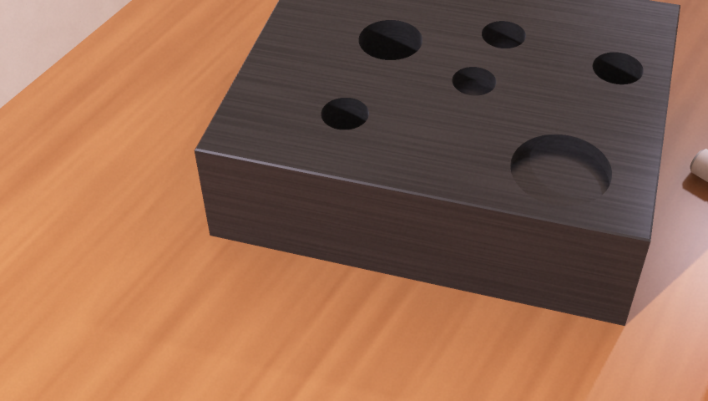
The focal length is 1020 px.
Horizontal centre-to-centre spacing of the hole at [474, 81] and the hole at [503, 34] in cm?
2.5
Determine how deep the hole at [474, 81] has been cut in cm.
0.5
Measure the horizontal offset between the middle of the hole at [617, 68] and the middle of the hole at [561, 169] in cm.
4.9
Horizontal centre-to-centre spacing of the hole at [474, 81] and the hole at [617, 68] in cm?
4.5
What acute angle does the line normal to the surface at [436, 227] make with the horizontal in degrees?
0
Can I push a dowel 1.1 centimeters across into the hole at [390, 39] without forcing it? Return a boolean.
true
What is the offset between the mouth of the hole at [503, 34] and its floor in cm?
0.7
